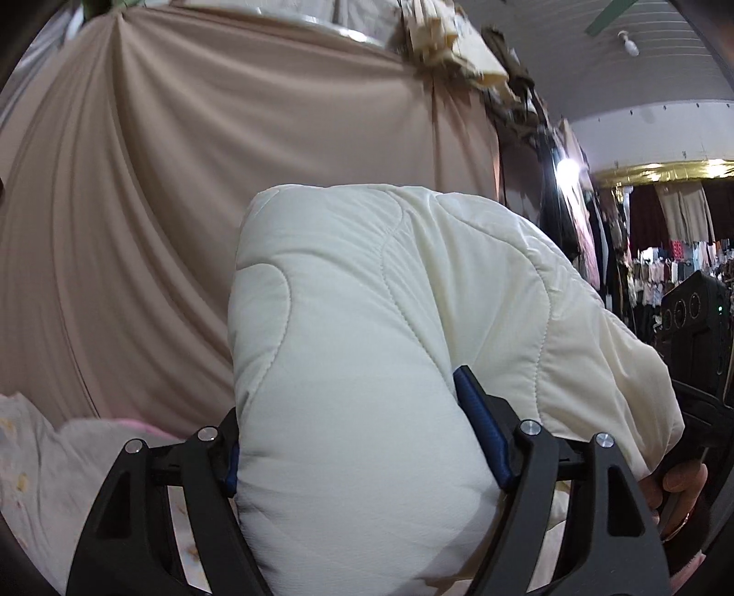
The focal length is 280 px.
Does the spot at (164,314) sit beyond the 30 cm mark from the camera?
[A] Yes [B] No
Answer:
[A] Yes
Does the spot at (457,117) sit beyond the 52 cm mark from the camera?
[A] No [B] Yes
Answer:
[B] Yes
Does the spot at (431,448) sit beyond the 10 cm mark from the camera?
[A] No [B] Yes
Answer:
[A] No
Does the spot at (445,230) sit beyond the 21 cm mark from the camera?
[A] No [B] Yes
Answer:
[A] No
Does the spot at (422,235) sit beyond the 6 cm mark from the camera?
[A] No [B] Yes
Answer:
[B] Yes
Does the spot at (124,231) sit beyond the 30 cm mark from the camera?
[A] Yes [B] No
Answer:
[A] Yes
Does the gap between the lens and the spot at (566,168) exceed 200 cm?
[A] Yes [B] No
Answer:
[B] No
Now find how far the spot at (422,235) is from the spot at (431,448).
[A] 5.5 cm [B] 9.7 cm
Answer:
[B] 9.7 cm
